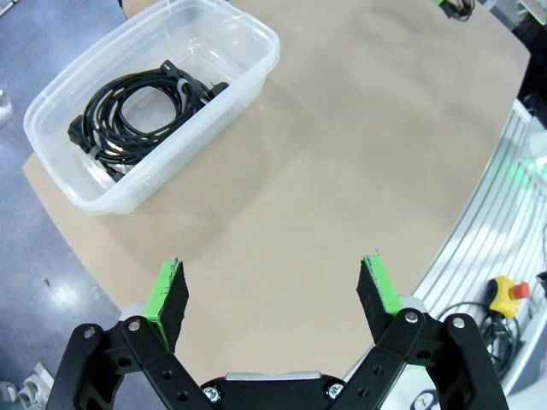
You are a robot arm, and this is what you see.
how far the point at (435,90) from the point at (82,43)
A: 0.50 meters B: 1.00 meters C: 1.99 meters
C
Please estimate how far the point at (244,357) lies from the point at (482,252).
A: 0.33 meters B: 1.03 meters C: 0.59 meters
C
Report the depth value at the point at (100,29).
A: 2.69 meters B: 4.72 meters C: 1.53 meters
C
